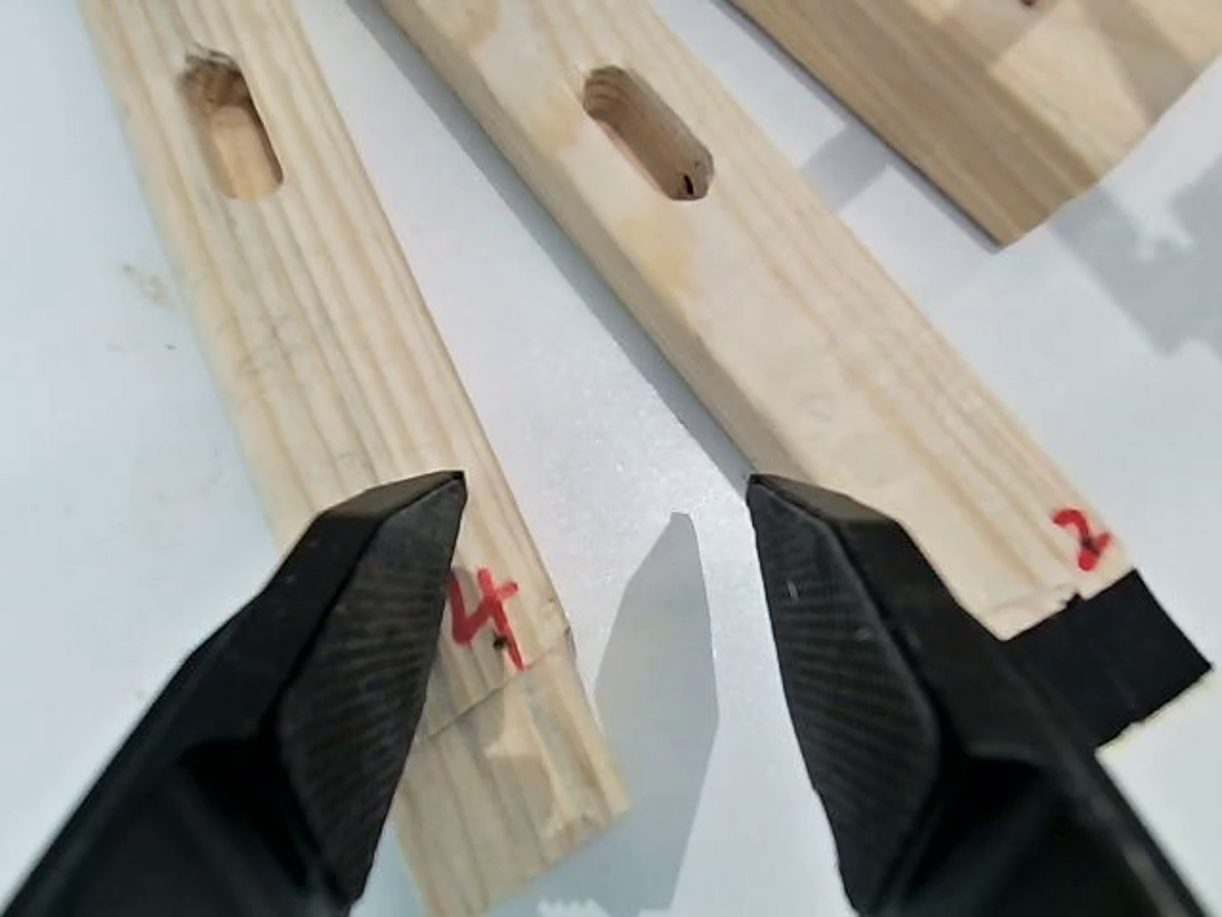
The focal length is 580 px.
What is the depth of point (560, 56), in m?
0.122
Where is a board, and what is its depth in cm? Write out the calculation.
Position in the image: (329, 358)
Edges: (251, 469), (460, 384)
Size in the image = √((460 - 251)² + (469 - 384)²) = 226 px
Real size ≈ 4.2 cm
Depth = focal length · real size / size in the image = 580 · 4.2 / 226 = 10.8 cm
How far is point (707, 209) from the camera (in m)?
0.117
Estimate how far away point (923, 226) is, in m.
0.139
